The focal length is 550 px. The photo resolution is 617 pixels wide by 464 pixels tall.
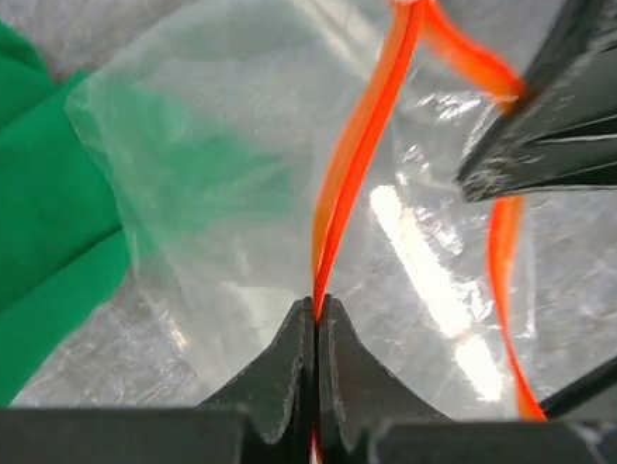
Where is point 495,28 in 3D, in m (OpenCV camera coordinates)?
(0.135, -0.147, 0.397)

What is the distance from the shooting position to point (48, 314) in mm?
319

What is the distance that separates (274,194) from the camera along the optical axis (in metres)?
0.39

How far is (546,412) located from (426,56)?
0.29m

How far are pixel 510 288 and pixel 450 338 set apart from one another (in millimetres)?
59

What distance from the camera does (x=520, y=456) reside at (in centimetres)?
3.3

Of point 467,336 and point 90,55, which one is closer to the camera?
point 90,55

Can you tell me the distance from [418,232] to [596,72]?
227 millimetres

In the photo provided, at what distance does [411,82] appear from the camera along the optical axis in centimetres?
39.5

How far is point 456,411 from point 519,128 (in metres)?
0.28

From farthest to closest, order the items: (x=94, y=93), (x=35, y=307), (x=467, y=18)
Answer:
1. (x=467, y=18)
2. (x=94, y=93)
3. (x=35, y=307)

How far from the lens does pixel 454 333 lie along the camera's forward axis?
0.41 meters

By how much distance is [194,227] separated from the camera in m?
0.38

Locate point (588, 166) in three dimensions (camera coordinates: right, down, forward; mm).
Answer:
(108, -25, 210)

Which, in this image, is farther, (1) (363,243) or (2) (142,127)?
(1) (363,243)

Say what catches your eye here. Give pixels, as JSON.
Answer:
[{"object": "orange zipper", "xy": [352, 158]}]

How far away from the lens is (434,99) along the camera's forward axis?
39.7 centimetres

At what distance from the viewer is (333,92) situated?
0.39m
